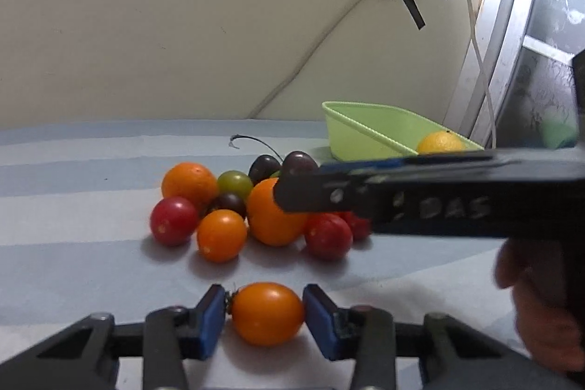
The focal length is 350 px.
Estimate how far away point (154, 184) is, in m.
0.27
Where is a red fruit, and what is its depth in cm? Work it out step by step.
Position in the image: (173, 219)
Endpoints: (159, 242), (187, 199)
Size in pixels = √((187 - 159)² + (242 - 199)²) = 51 px
True size ≈ 3.1 cm
Depth = focal length × true size / size in pixels = 350 × 3.1 / 51 = 21.3 cm
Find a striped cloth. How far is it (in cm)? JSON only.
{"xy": [16, 233], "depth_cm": 18.3}
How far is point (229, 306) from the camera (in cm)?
15.3
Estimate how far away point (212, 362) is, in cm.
14.6
